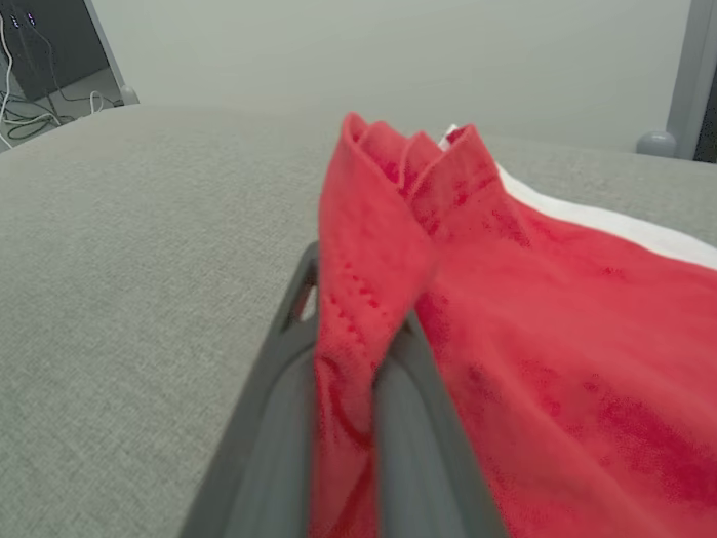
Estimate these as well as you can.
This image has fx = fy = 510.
1. camera to the spot at pixel [363, 54] distance pls
Give it in centimetres.
~74.5 cm.
2. Is the spot at pixel [1, 443] nearer the camera than the spot at pixel [534, 50] is?
Yes.
3. Does the spot at pixel [405, 111] appear closer to the camera than the spot at pixel [644, 104] in this picture?
No.
4. What's the distance from my viewpoint to the spot at pixel [396, 78]? Give it in centimetres.
~74.1 cm.
5. Could you estimate how far the spot at pixel [183, 88] is from the camera? Give it in centimetres.
~100.7 cm.
